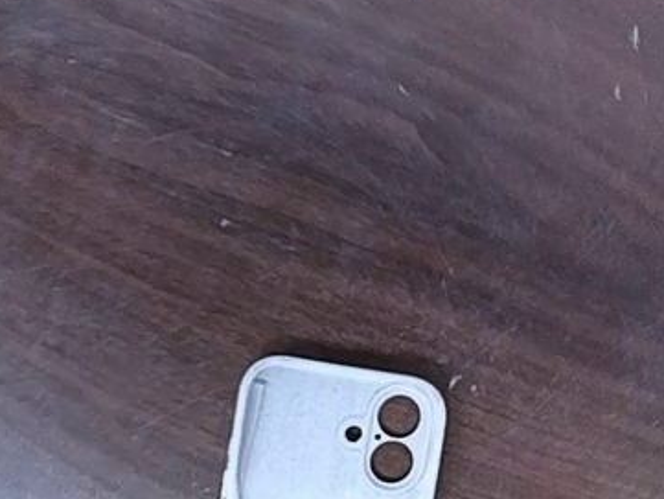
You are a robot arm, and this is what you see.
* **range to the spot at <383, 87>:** 25.2 centimeters
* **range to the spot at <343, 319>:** 23.4 centimeters
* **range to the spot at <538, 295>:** 24.2 centimeters
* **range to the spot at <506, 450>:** 23.0 centimeters
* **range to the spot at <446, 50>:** 25.7 centimeters
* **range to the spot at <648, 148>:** 25.8 centimeters
